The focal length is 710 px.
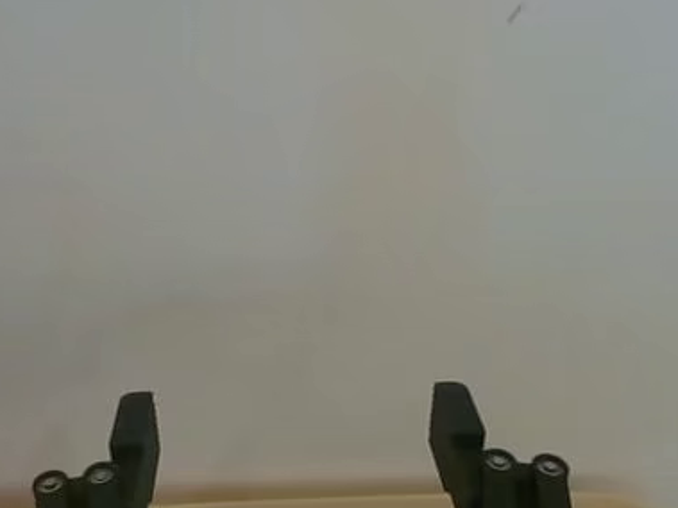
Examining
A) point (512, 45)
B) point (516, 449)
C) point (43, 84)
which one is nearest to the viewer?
point (43, 84)

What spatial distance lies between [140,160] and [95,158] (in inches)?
0.49

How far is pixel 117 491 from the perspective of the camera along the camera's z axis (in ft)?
0.455

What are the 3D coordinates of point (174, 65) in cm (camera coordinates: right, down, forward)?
(-4.3, -5.0, 18.2)

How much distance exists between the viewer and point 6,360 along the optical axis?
0.762ft

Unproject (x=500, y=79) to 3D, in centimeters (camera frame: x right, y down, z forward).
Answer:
(4.5, -4.9, 20.5)

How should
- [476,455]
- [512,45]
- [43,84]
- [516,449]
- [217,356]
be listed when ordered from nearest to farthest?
[476,455] < [43,84] < [512,45] < [217,356] < [516,449]

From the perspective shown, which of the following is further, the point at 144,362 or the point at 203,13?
the point at 144,362

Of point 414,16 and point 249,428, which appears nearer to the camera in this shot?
point 414,16

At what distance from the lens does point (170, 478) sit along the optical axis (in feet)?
0.927

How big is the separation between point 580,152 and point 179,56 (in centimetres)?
12.6

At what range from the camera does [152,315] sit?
23.3 cm

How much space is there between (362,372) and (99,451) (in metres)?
0.108

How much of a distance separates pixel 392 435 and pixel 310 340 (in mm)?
68

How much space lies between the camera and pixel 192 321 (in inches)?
9.37

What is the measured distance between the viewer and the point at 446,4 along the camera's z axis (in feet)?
0.615

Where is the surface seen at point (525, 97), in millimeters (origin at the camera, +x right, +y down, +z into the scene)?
(53, -45, 210)

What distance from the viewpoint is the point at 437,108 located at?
20.6cm

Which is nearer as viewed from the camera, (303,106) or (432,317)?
(303,106)

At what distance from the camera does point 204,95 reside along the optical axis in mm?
189

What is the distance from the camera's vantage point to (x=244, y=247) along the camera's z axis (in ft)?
0.733

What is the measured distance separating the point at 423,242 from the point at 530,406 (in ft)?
0.349

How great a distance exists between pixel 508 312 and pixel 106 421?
0.511ft
